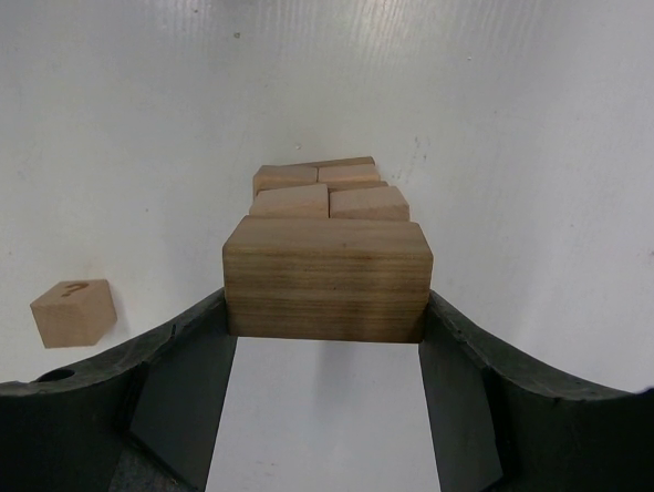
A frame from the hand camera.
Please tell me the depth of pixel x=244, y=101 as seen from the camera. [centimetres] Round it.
23cm

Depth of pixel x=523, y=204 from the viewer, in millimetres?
254mm

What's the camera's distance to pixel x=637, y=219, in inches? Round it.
10in

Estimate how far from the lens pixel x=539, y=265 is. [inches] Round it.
11in

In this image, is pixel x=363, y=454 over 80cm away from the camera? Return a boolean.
false

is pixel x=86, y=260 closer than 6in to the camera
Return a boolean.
false

